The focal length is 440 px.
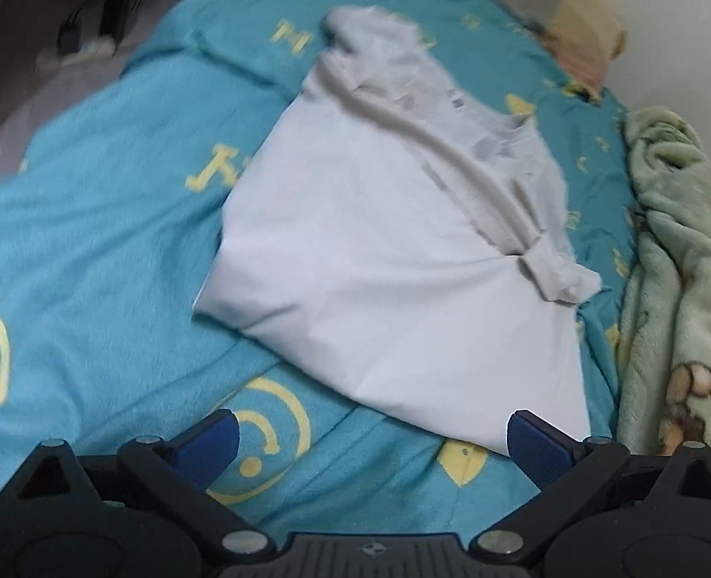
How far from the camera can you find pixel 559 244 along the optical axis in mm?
442

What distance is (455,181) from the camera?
36.5 centimetres

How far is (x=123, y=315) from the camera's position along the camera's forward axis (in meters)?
0.225

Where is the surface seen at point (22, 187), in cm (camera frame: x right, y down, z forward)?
(-21.2, -6.7, 21.5)

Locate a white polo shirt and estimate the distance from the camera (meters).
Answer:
(370, 277), 0.263 meters

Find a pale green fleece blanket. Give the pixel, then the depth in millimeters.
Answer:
(697, 277), 467 millimeters

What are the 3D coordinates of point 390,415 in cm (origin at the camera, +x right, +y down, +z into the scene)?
(2.2, 7.9, 26.7)

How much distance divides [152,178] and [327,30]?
293 millimetres

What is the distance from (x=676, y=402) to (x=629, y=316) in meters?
0.172

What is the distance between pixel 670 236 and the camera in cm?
56.8

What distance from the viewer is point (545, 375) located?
338 millimetres

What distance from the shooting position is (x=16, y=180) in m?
0.213

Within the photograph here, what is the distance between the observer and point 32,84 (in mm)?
635

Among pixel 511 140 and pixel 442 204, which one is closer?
pixel 442 204

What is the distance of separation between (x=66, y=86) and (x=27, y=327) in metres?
0.762

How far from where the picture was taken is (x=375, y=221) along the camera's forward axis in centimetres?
29.0

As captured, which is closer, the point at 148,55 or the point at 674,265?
the point at 148,55

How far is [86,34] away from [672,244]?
4.062 feet

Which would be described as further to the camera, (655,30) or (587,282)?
(655,30)

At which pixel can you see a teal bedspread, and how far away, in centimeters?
(77,266), 22.1 centimeters
